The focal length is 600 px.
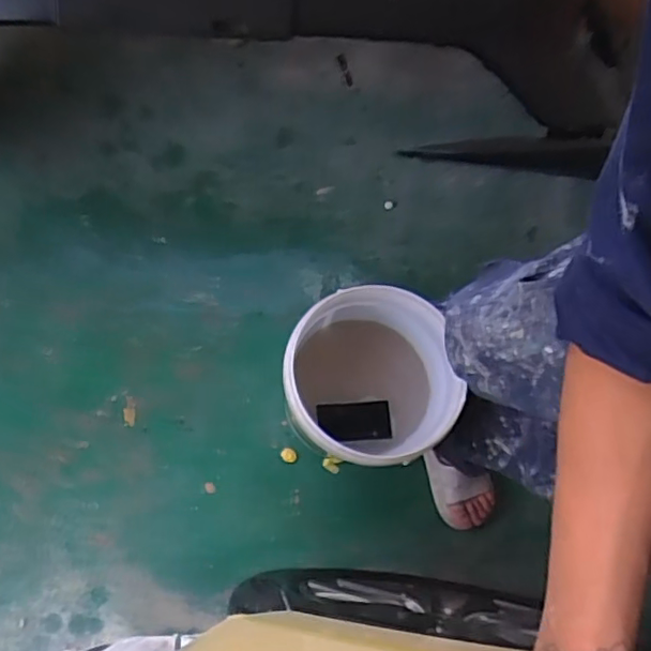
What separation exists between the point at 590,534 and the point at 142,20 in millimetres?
965

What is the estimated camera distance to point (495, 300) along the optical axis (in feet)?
2.44

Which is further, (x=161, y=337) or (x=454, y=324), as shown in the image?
(x=161, y=337)

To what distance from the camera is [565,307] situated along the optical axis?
1.317ft

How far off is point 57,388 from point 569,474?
1.09 m

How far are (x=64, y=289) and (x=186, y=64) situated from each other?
1.918 feet

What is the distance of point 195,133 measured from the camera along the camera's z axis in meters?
1.38

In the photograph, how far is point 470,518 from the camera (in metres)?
1.24

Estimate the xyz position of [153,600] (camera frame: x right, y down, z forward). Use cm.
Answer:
(-34.4, 54.8, 114.4)

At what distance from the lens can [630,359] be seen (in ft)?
1.21

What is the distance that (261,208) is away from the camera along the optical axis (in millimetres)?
1366

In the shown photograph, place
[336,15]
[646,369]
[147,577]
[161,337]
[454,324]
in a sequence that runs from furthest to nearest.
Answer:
1. [161,337]
2. [147,577]
3. [336,15]
4. [454,324]
5. [646,369]

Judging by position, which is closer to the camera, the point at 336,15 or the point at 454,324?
the point at 454,324

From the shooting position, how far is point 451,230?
1418mm

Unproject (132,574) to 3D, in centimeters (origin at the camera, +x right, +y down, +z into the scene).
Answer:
(-39.1, 50.3, 115.4)

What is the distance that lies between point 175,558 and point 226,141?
36.40 inches

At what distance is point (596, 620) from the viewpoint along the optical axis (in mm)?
365

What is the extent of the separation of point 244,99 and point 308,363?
0.68 meters

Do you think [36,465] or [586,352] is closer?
[586,352]

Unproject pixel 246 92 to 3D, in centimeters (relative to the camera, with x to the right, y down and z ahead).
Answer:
(-19.1, -54.5, 141.4)

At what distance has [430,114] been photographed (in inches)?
55.92

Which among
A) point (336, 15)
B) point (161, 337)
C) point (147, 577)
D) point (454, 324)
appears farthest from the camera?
point (161, 337)

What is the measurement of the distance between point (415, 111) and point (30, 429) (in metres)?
1.10
